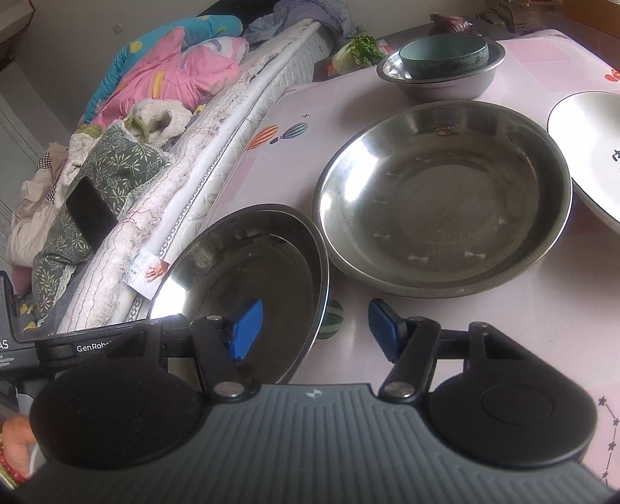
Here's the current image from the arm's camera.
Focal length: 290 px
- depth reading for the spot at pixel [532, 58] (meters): 0.275
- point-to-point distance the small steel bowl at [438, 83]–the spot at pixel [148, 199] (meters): 0.418
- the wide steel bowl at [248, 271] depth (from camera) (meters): 0.264
